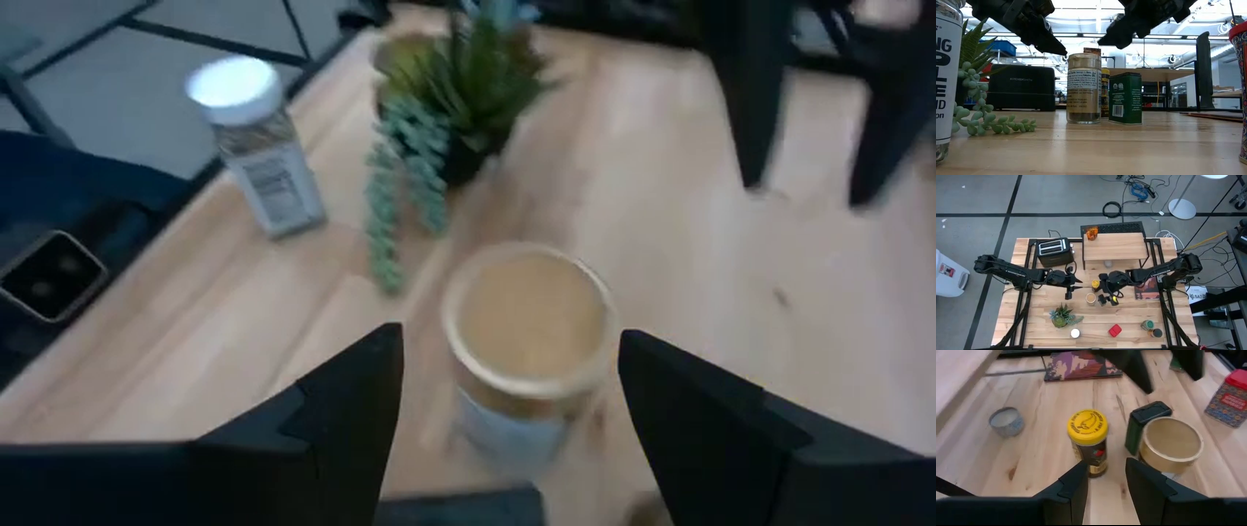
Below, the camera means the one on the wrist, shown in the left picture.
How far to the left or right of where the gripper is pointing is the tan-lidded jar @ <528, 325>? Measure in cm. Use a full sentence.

To be in line with the tan-lidded jar @ <528, 325>, the fingertips should slide 0.9cm right.

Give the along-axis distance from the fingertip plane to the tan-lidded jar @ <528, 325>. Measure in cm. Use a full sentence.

Along where the gripper points, the separation between its tips and the tan-lidded jar @ <528, 325> is 4.6cm.

